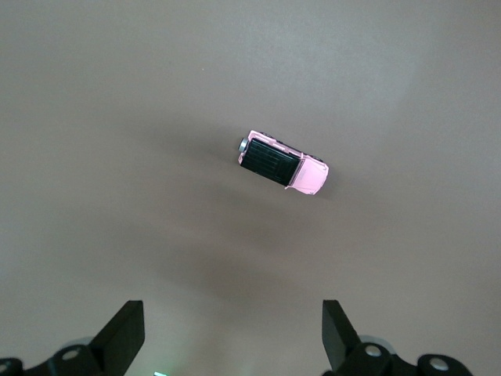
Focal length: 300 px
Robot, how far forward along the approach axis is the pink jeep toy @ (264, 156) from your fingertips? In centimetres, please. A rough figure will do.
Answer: Around 24 centimetres.
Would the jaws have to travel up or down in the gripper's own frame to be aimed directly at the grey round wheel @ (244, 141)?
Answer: Up.
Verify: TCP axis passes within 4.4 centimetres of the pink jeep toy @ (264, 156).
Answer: Nope.
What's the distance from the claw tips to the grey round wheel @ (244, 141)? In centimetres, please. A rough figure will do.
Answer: Around 28 centimetres.
